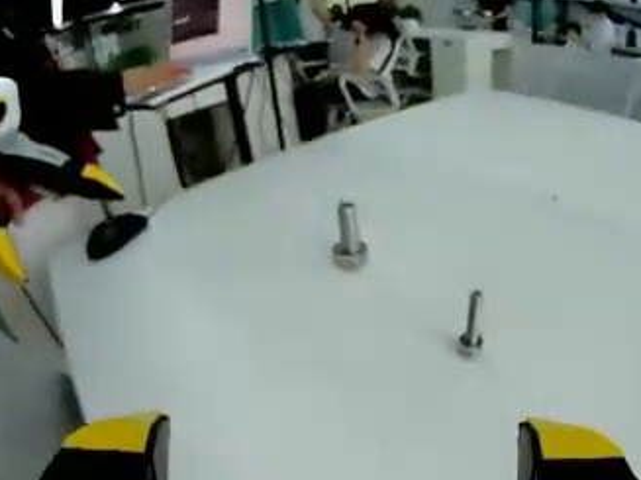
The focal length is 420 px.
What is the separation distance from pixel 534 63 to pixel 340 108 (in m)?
1.500

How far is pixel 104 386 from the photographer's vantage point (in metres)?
0.313

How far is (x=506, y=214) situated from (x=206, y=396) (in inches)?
15.59

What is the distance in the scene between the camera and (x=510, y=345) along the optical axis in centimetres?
30.0

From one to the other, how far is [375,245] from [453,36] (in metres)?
3.134

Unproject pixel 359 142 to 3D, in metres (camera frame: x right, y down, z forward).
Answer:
(0.074, -0.186, 0.774)

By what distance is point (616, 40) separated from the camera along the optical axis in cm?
324.9

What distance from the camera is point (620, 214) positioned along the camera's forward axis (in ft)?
1.448

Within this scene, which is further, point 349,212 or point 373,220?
point 373,220

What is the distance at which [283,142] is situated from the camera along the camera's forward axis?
2277mm

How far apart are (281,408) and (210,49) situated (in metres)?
0.839

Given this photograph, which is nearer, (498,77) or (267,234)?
(267,234)

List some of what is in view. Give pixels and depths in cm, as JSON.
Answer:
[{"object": "large bolt", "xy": [351, 236], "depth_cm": 41.0}]

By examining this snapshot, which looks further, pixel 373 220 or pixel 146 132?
pixel 146 132

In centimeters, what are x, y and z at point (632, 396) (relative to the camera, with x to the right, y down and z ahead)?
(23.0, 11.6, 22.8)

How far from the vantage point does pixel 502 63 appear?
124.12 inches

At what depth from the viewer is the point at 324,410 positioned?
276 millimetres

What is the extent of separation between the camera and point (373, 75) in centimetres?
226.8
